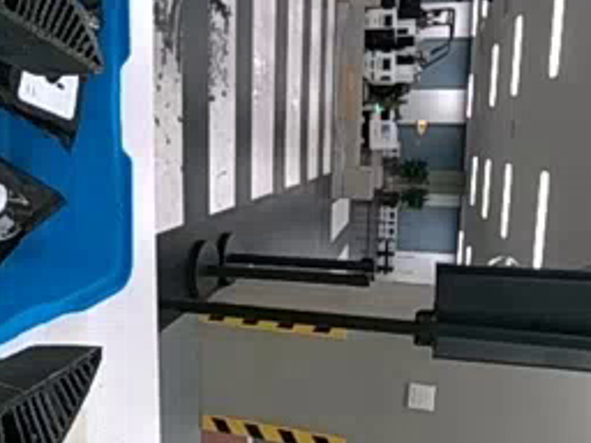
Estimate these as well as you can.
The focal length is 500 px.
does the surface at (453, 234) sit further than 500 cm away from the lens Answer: Yes.
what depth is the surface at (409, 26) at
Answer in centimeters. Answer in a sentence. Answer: The surface at (409, 26) appears at a camera distance of 932 cm.
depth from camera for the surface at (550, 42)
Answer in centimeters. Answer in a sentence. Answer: From the lens, the surface at (550, 42) is about 632 cm away.
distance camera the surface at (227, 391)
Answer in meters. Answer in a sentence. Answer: In this image, the depth of the surface at (227, 391) is roughly 2.70 m.
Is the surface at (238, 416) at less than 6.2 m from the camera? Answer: Yes.
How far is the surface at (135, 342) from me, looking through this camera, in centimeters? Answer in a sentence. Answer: The camera is separated from the surface at (135, 342) by 61 cm.
